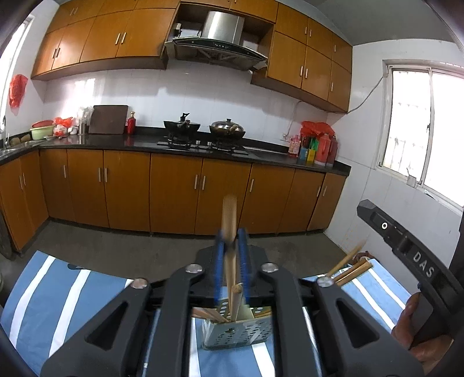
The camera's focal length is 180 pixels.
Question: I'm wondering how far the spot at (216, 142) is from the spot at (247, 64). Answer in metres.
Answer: 0.83 meters

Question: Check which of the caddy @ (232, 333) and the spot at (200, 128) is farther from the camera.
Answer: the spot at (200, 128)

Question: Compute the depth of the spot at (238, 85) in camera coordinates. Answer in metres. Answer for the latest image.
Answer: 1.63 meters

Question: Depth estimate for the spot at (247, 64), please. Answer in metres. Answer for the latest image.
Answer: 1.40 meters

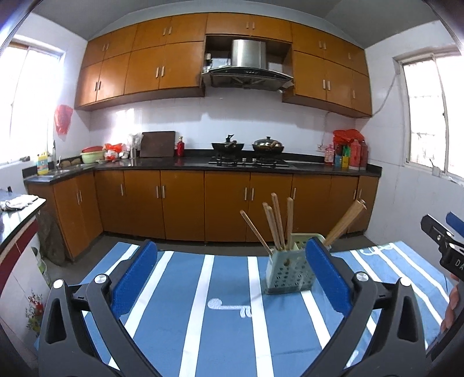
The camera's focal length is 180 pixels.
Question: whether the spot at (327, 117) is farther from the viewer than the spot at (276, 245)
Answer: yes

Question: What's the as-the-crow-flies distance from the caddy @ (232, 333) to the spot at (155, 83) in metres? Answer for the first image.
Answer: 1.89 meters

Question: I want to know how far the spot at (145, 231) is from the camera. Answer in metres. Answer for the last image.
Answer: 1.57 meters

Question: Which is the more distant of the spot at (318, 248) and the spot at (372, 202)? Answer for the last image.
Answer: the spot at (372, 202)

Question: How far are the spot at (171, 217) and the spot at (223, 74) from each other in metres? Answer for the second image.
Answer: 1.39 meters

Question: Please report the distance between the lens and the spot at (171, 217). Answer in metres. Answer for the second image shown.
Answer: 1.54 meters

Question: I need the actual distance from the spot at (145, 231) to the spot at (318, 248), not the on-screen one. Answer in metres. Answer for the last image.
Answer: 1.77 meters

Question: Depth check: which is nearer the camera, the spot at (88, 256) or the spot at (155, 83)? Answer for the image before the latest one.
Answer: the spot at (88, 256)

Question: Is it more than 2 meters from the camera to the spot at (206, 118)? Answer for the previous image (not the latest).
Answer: no

